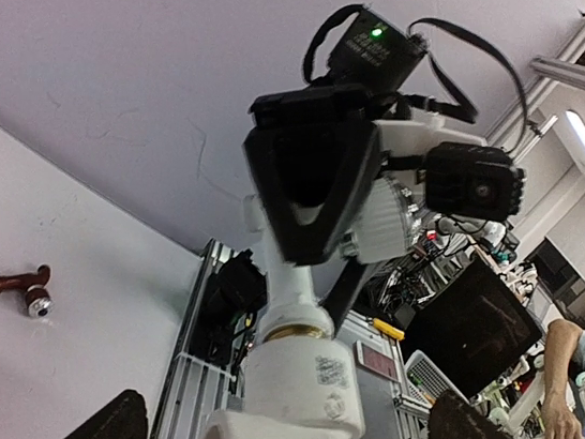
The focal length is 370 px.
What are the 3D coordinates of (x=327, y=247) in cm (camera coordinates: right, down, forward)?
(1.2, 1.0, 12.5)

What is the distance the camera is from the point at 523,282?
221.7cm

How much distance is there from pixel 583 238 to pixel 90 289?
5.16 m

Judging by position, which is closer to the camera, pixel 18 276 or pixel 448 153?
pixel 448 153

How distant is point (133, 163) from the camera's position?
0.66m

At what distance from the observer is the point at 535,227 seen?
4.23 meters

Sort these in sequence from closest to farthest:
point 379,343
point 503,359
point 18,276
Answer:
point 18,276
point 379,343
point 503,359

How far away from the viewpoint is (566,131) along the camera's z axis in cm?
334.7

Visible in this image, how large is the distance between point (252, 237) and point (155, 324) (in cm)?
27.8

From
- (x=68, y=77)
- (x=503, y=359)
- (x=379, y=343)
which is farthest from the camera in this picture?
(x=503, y=359)

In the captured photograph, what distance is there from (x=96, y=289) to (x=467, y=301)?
57.18 inches

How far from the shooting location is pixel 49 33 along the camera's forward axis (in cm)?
52.8

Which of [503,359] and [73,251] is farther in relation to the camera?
[503,359]

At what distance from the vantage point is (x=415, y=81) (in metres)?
0.58

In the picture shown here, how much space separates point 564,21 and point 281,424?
799 millimetres

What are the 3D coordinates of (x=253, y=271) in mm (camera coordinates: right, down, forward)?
(-58, 77, 534)

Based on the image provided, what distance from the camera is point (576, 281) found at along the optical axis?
366.8cm

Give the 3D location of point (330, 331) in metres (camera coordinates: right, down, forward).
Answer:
(0.013, 0.039, 0.124)

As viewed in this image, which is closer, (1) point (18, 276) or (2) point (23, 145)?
(1) point (18, 276)

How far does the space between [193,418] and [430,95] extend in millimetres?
646

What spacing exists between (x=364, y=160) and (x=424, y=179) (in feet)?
0.17

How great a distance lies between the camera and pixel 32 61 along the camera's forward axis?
1.802 ft

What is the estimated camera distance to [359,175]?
0.15 metres
